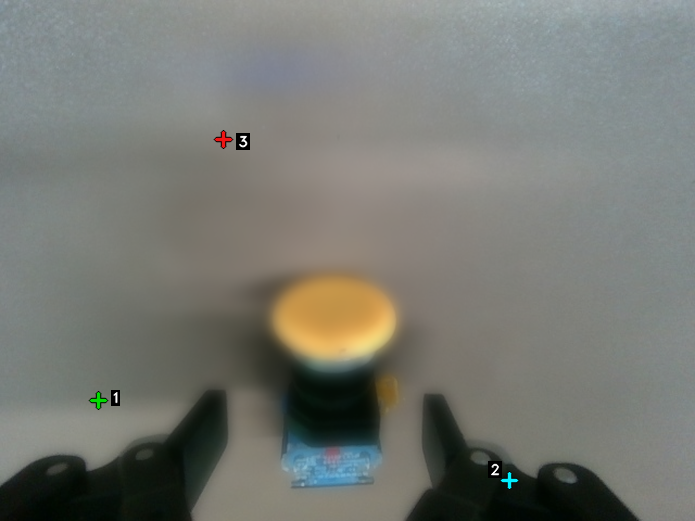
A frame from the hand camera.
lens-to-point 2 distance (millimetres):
107
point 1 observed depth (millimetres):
168
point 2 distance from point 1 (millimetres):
155
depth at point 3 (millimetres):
126
